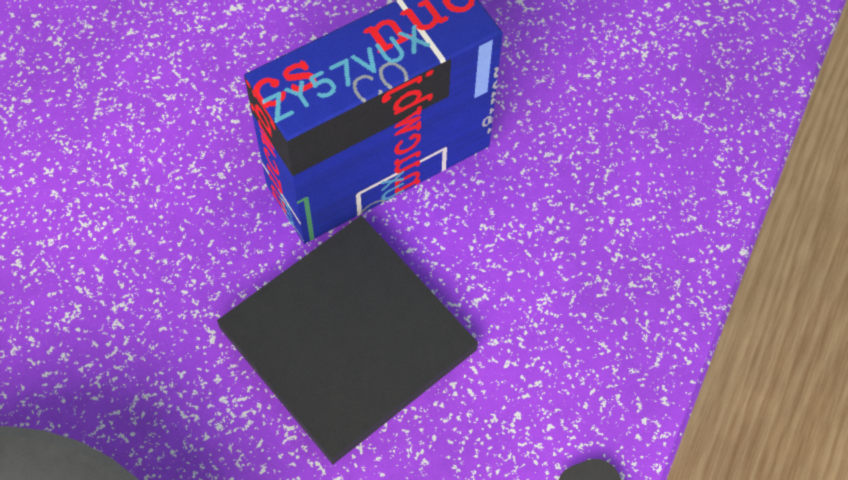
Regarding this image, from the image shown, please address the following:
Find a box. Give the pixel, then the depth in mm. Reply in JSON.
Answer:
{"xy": [374, 108], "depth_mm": 409}

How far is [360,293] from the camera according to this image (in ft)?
1.465

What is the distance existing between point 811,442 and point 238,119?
73.8cm

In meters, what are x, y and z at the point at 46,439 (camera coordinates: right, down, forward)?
(-0.115, 0.061, 0.387)

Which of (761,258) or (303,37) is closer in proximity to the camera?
(303,37)

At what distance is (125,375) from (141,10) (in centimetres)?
15.5

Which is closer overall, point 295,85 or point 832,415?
point 295,85

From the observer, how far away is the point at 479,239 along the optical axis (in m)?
0.465

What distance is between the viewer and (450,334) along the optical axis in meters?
0.440

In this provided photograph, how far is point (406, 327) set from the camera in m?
0.441

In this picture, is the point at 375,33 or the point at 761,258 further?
the point at 761,258

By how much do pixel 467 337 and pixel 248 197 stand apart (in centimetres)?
9.9

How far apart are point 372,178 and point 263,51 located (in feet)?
0.281

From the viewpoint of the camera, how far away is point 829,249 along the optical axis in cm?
114.9

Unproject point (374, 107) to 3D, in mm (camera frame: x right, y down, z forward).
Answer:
(-16, -43, 409)

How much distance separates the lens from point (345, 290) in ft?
1.466

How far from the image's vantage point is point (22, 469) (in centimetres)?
39.9

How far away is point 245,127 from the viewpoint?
48.4 cm
